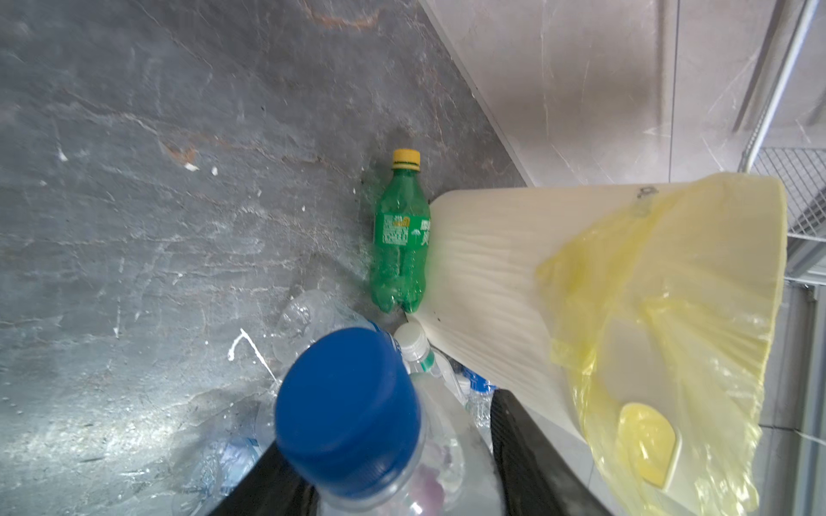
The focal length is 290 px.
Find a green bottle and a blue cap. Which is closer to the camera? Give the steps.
Green bottle: pixel (402, 210), depth ≈ 29.0 cm
Blue cap: pixel (348, 416), depth ≈ 5.6 cm
Compare the depths: 5.6 < 29.0
Closer to the camera: blue cap
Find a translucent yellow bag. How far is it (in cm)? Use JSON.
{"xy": [661, 291], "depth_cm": 18.5}
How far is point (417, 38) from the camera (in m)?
0.336
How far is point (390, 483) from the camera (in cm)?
6.0
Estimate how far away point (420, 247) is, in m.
0.301
